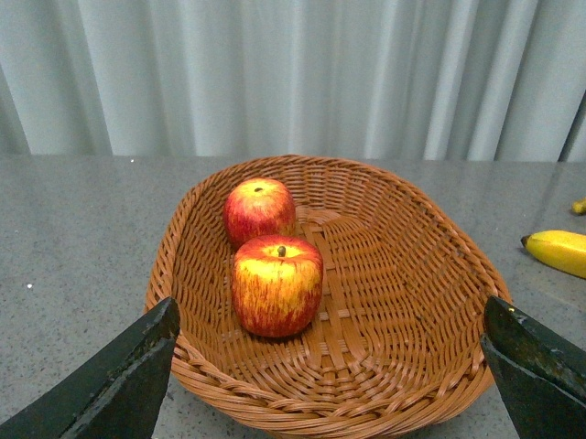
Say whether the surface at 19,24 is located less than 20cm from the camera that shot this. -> no
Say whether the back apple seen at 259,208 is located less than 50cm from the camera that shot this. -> yes
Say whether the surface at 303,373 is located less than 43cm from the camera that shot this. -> yes
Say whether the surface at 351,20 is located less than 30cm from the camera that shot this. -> no
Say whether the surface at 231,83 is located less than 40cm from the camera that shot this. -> no
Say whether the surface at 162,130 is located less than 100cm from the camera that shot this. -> yes
